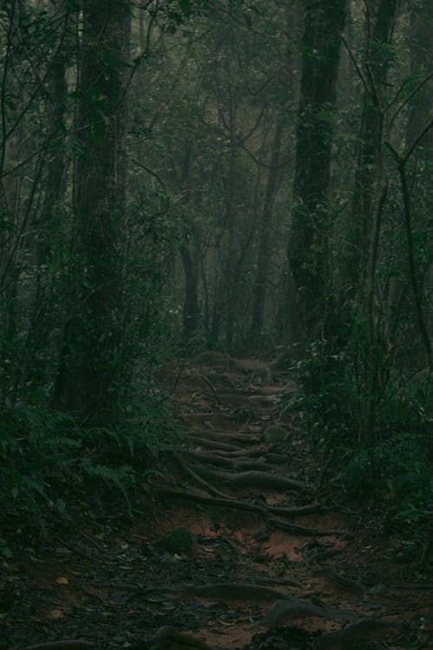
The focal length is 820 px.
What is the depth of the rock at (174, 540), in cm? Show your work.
Edge pixels: (156, 542), (196, 542)
True span: about 35.3 cm
Span in pixels = 196 - 156 = 40 px
Distance = focal length * true span / span in pixels = 820 * 35.3 / 40 = 723.6 cm
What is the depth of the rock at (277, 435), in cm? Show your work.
Edge pixels: (263, 434), (289, 434)
True span: about 35.4 cm
Span in pixels = 289 - 263 = 26 px
Distance = focal length * true span / span in pixels = 820 * 35.4 / 26 = 1116.5 cm
